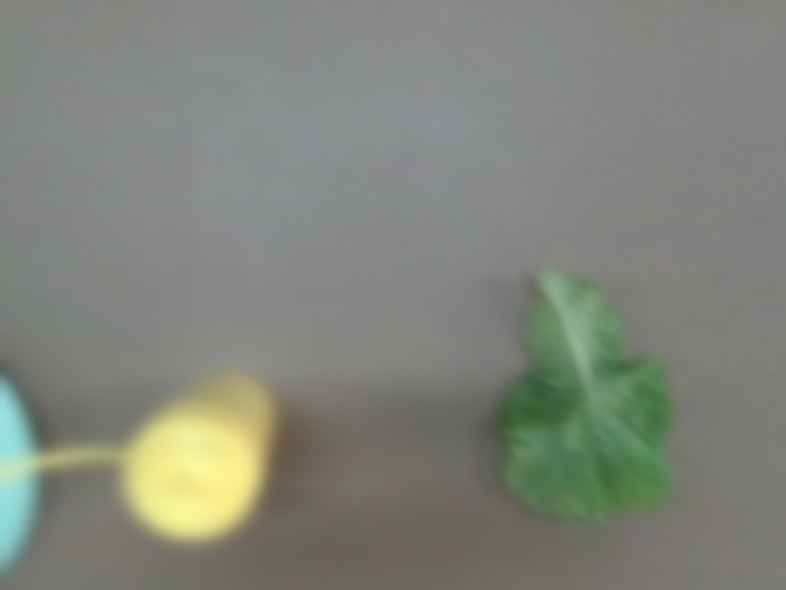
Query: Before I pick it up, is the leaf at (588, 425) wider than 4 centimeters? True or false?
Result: true
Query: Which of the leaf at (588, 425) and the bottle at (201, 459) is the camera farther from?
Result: the leaf
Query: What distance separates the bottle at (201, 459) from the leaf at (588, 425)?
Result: 27.4 centimeters
